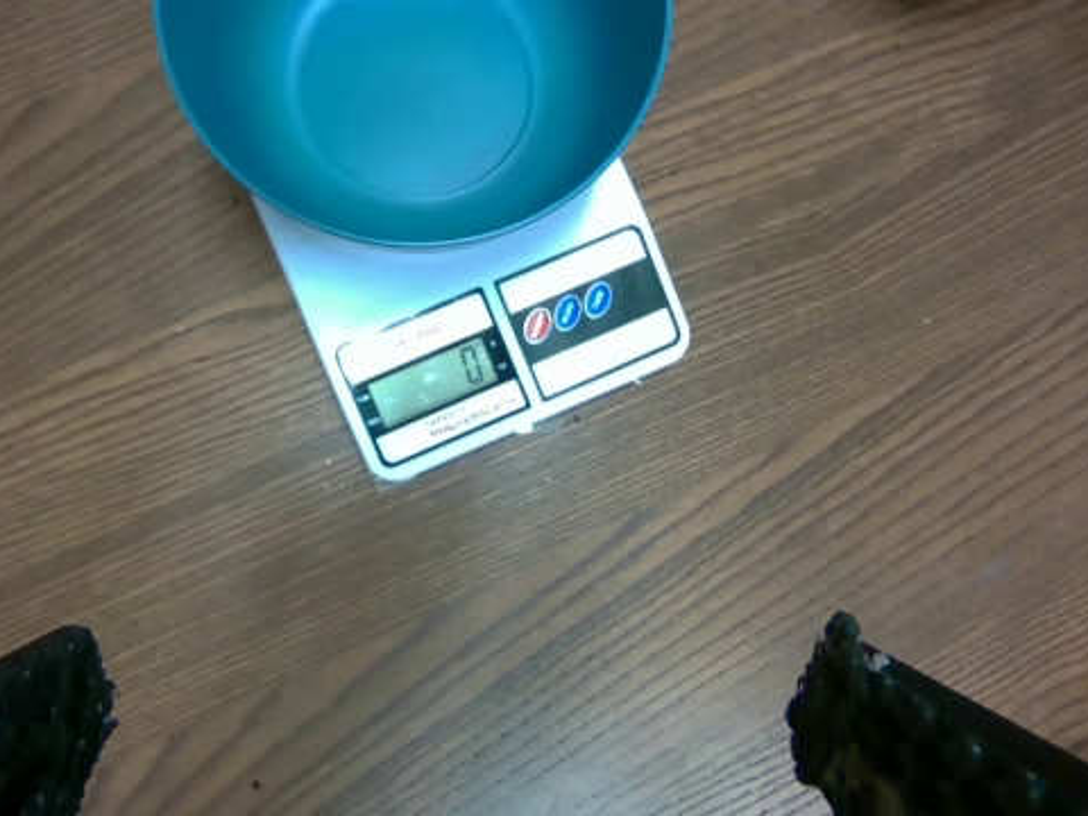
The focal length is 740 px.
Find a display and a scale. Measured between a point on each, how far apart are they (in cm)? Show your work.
Display: at (436, 381), depth ≈ 31.2 cm
Scale: at (477, 336), depth ≈ 31.3 cm
Gap across the image ≈ 2.6 cm
Depth gap = 31.3 - 31.2 = 0.1 cm
Straight-line distance = √(gap across the image² + depth gap²) = √(2.6² + 0.1²) = 2.6 cm
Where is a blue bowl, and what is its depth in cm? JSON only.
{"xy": [415, 121], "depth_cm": 31.0}
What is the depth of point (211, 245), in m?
0.329
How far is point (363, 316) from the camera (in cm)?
30.9
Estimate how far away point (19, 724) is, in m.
0.078
